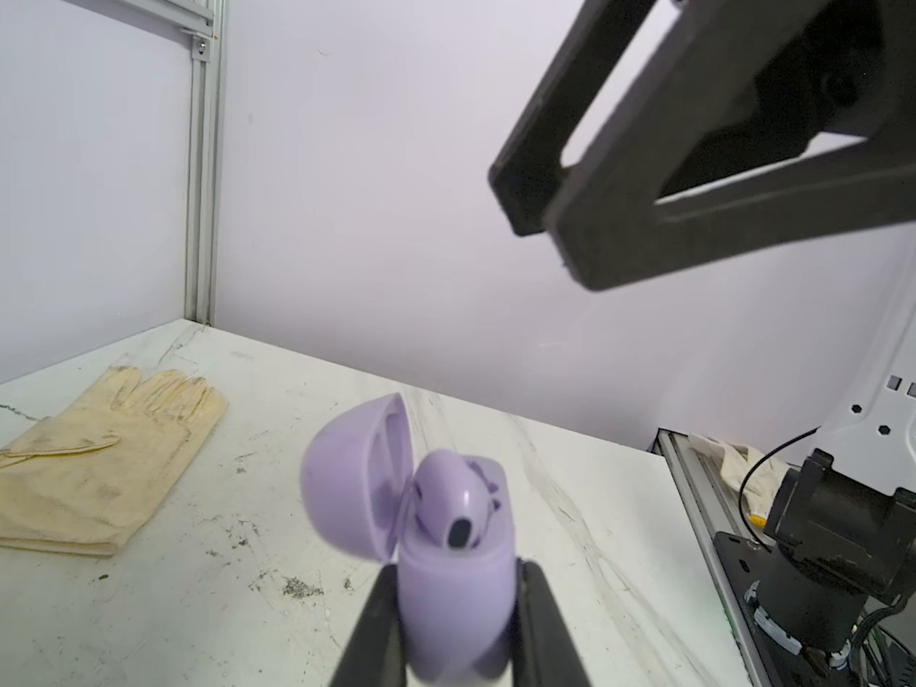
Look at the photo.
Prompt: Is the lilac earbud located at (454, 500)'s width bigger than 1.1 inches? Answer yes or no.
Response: No

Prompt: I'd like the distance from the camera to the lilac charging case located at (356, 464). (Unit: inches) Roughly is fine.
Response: 3

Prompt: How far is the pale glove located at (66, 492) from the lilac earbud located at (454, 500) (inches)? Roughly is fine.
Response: 17

